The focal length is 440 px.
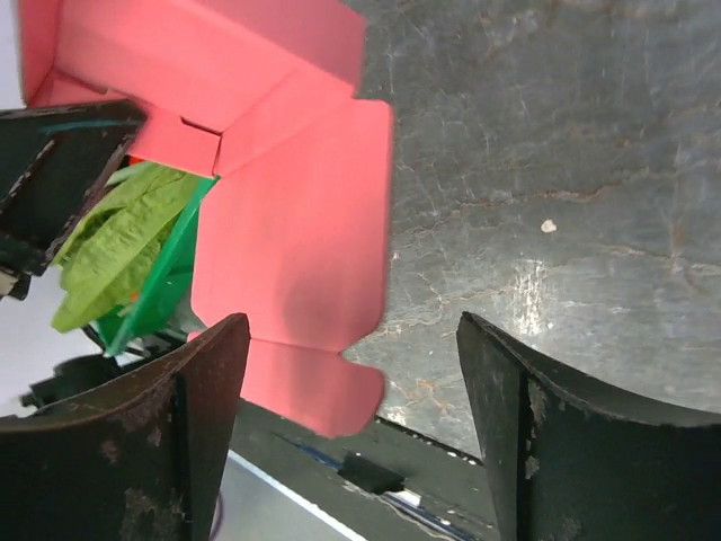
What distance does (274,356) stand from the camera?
15.3 centimetres

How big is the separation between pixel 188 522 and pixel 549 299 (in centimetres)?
19.4

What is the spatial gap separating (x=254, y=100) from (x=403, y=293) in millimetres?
153

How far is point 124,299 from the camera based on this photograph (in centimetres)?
41.4

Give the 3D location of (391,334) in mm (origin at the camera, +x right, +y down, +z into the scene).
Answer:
(23, 43, 303)

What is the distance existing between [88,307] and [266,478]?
0.238 metres

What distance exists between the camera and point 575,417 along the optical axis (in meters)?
0.072

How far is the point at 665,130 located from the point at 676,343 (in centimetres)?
9.3

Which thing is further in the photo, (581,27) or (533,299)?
(533,299)

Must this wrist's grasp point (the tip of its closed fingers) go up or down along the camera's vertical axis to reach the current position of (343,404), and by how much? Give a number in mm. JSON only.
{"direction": "down", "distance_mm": 17}

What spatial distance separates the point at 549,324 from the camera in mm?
231

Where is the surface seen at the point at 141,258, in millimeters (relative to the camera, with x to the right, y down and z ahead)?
(-185, -11, 373)

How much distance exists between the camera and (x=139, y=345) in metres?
0.559

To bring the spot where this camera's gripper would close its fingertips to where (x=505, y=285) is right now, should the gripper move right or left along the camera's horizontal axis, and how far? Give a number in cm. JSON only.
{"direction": "right", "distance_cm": 8.3}

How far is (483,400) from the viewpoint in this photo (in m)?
0.122

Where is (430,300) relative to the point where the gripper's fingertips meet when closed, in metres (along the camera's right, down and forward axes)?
(0.048, 0.000, 0.127)

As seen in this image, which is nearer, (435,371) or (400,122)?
(400,122)

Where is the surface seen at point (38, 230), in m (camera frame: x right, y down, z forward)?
(-0.128, -0.016, 0.175)

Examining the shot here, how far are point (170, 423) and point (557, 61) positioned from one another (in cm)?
21.7

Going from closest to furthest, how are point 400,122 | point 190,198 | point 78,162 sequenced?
point 78,162
point 400,122
point 190,198

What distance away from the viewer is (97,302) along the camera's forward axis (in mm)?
395

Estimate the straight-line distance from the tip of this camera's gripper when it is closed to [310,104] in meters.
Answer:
0.076

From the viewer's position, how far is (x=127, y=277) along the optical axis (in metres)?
0.388

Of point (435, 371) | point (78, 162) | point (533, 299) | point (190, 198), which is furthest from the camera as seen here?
point (190, 198)

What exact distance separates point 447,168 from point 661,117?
10.3 cm

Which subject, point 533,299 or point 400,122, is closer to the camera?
point 533,299

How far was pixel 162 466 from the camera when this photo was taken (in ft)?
0.277
